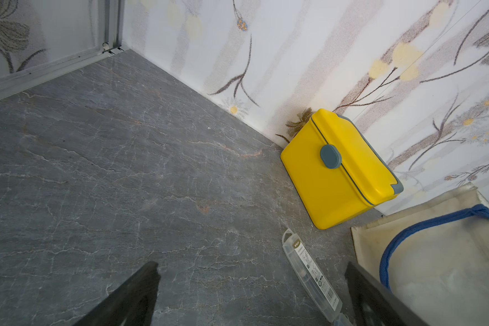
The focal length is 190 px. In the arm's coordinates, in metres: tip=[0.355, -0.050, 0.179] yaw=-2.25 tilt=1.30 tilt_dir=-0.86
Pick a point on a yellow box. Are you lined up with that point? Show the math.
Yellow box: pixel (345, 181)
Spot straight below the gripper: (166, 317)
Gap right in the image: about 0.234 m
Gap up in the image: about 0.191 m
Image right, in the arm's axes = (cos(yaw), sin(yaw)) = (cos(-2.25), sin(-2.25)) = (-0.628, -0.778)
Image up, in the arm's axes = (-sin(yaw), cos(yaw)) = (0.778, -0.628)
Move = gap right * image right + gap up * image up = 0.234 * (-0.628, -0.778) + 0.191 * (0.778, -0.628) = (0.002, -0.302) m
Target = tip + move = (0.355, -0.050) + (0.002, -0.302) = (0.357, -0.352) m
Distance to move = sqrt(0.002^2 + (-0.302)^2) = 0.302 m
Lined up (within 0.02 m)? 0.302 >= 0.02, so no
